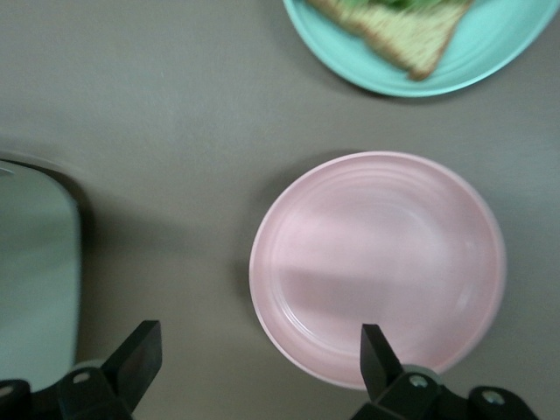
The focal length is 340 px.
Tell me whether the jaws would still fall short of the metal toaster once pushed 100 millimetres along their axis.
no

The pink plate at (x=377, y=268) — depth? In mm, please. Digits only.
291

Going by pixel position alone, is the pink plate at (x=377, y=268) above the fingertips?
yes

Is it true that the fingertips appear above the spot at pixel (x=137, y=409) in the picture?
yes

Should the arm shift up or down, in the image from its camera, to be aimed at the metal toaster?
up

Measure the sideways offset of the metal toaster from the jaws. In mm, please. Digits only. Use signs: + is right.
-163

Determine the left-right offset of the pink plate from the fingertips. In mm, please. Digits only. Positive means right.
+91

